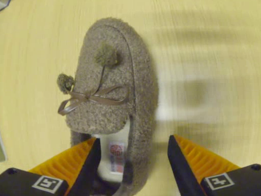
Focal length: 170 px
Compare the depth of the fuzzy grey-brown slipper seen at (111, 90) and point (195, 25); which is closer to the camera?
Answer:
The fuzzy grey-brown slipper seen at (111, 90)
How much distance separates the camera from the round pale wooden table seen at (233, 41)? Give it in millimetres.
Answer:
Approximately 177 mm
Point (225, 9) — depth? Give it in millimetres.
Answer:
Approximately 178 mm
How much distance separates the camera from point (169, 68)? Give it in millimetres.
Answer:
Approximately 203 mm
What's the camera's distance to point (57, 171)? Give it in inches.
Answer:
Approximately 3.8 in
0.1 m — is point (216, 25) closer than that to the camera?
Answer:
No
